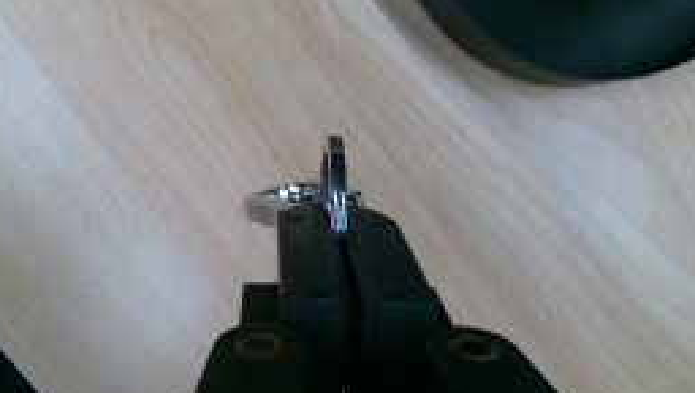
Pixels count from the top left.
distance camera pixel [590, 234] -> 26.2 centimeters
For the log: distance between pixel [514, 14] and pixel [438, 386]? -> 21.2 centimeters
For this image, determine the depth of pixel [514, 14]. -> 25.0 centimeters
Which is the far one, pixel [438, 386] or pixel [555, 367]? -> pixel [555, 367]
